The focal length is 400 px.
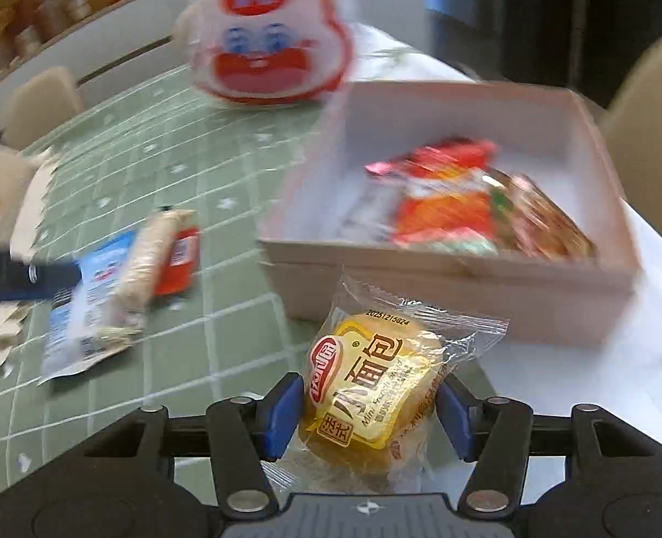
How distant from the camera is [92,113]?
0.59 metres

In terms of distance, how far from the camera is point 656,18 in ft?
3.65

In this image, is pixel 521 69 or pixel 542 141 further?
pixel 521 69

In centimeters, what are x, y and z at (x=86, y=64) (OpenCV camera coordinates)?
(-86.9, -71.4, 109.5)

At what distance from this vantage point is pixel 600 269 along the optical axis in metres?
0.16

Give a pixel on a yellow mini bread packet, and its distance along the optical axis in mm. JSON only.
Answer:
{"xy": [379, 391], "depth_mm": 115}

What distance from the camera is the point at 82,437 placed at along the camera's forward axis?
0.725 feet

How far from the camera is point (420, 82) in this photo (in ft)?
1.00

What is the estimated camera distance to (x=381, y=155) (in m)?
0.35

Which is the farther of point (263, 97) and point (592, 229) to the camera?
point (263, 97)

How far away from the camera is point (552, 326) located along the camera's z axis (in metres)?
0.19

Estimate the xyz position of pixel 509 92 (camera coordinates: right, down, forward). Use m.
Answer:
(0.141, -0.146, 0.285)

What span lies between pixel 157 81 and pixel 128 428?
675 mm

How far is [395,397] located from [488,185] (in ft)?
0.59

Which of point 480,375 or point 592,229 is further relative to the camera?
point 592,229

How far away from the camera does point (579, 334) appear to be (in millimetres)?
192

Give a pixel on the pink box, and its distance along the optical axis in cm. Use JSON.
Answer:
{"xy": [450, 277], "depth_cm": 19.1}

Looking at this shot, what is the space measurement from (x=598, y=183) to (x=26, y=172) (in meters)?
0.77

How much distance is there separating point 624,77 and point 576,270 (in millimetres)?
2177
